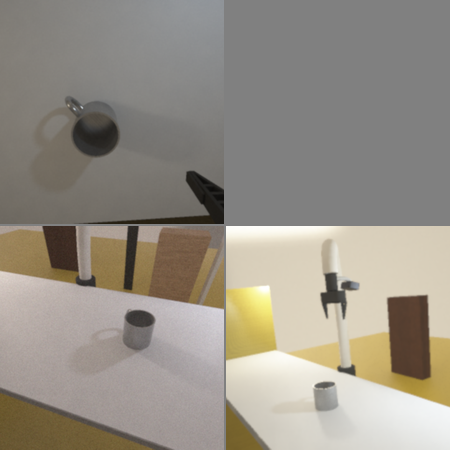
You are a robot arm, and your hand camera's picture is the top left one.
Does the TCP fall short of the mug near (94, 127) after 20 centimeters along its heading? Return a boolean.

true

